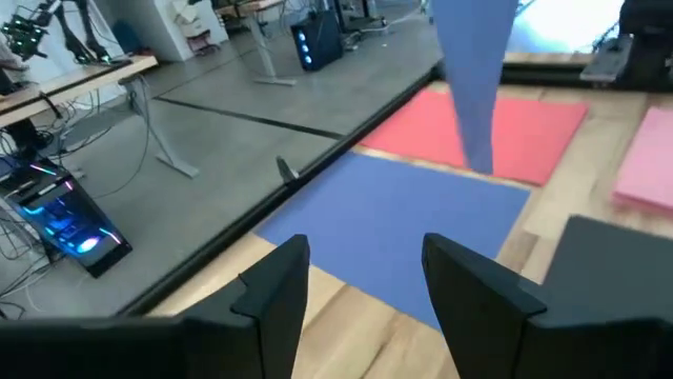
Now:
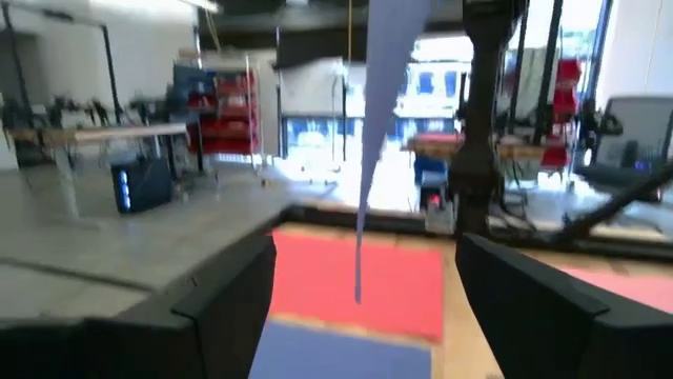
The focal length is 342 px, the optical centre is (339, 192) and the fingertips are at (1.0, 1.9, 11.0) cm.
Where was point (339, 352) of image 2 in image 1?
[456, 188]
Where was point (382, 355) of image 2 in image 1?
[489, 192]
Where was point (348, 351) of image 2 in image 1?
[464, 187]
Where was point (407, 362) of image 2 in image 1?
[504, 201]
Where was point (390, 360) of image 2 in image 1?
[491, 199]
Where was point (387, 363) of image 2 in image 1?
[487, 202]
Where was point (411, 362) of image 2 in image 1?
[508, 202]
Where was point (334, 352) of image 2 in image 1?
[453, 188]
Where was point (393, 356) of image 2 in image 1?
[496, 196]
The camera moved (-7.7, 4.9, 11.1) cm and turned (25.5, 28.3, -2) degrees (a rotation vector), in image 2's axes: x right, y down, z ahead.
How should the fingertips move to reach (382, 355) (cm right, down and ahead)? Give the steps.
Same point in image 1: (489, 192)
Lens distortion: small
Without the rotation = (489, 192) rotated by (-25.5, -28.3, 2) degrees = (312, 354)
Disparity in x = 312 - 382 = -70 px
Pixels from centre = 312 - 339 = -27 px
Depth = (focal length × move right - pixels from centre × move ahead) / disparity = (342 × (-7.7) - (-27) × 11.1) / (-70) = (-2633.4 - (-299.7)) / (-70) = -2333.7 / (-70) = 33.3 cm
Right of the camera = (x - centre x) × depth / focal length = (382 - 339) × 33.3 / 342 = 4.2 cm
Down from the camera = (y - centre y) × depth / focal length = (355 - 192) × 33.3 / 342 = 15.9 cm
From the fingertips = (right, down, depth) - fingertips = (4.2, 15.9, 33.3) - (1.0, 1.9, 11.0) = (3.2, 14.0, 22.3) cm
Between the fingers? no
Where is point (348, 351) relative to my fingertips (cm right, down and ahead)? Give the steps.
Same point in image 1: (464, 187)
Lens distortion: small
Without the rotation = (464, 187) rotated by (-25.5, -28.3, 2) degrees = (287, 350)
Disparity in x = 287 - 348 = -61 px
Pixels from centre = 287 - 339 = -52 px
Depth = (focal length × move right - pixels from centre × move ahead) / disparity = (342 × (-7.7) - (-52) × 11.1) / (-61) = (-2633.4 - (-577.2)) / (-61) = -2056.2 / (-61) = 33.7 cm
Right of the camera = (x - centre x) × depth / focal length = (348 - 339) × 33.7 / 342 = 0.9 cm
Down from the camera = (y - centre y) × depth / focal length = (351 - 192) × 33.7 / 342 = 15.7 cm
From the fingertips = (right, down, depth) - fingertips = (0.9, 15.7, 33.7) - (1.0, 1.9, 11.0) = (-0.1, 13.8, 22.7) cm
Between the fingers? no
